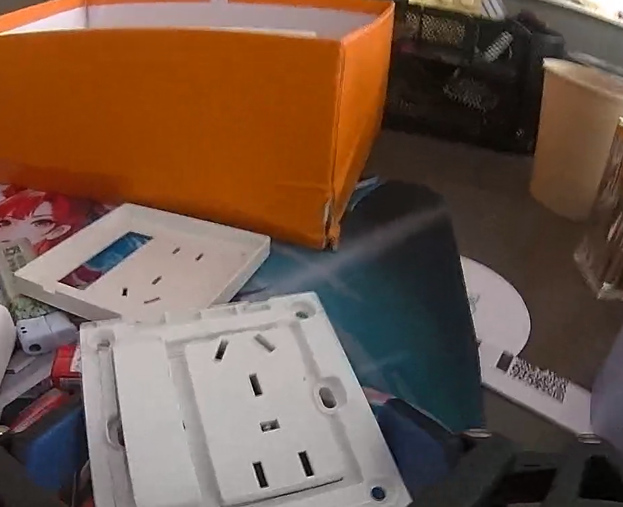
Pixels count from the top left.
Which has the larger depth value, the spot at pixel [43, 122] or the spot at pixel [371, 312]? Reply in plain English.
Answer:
When the spot at pixel [43, 122] and the spot at pixel [371, 312] are compared by camera distance, the farther is the spot at pixel [43, 122].
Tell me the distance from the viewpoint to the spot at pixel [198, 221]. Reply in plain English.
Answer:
Measured from the camera, the spot at pixel [198, 221] is 10 in away.
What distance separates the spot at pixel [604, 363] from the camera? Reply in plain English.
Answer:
Measured from the camera, the spot at pixel [604, 363] is 8 in away.
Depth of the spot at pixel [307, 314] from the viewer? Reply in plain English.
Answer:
The camera sees the spot at pixel [307, 314] at a depth of 7 in.
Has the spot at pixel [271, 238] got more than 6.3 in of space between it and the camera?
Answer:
yes
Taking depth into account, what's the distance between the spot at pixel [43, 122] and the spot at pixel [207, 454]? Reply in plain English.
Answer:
The direct distance between the spot at pixel [43, 122] and the spot at pixel [207, 454] works out to 9 in.
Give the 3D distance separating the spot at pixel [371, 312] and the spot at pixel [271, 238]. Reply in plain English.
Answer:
A string stretched from the spot at pixel [371, 312] to the spot at pixel [271, 238] would measure 3 in.
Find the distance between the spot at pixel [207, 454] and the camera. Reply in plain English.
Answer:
The image puts the spot at pixel [207, 454] at a depth of 4 in.
